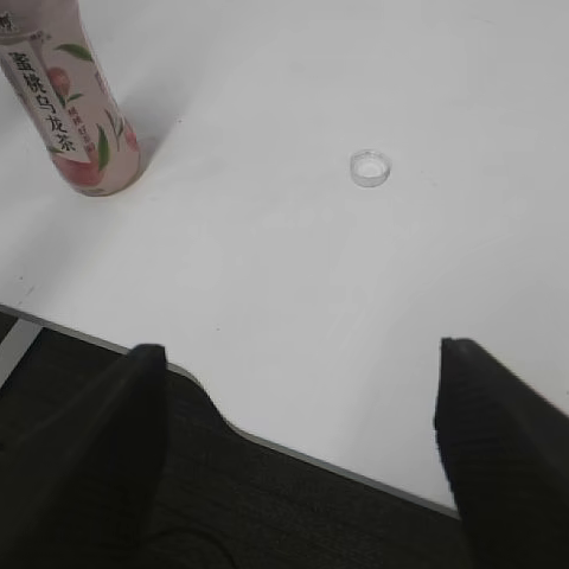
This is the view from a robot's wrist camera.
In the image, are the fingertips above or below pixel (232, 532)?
above

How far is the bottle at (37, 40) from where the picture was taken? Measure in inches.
about 13.5 inches

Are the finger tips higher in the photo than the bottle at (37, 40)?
no

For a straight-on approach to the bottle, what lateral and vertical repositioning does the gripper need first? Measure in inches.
left: 5.9 inches, up: 1.9 inches

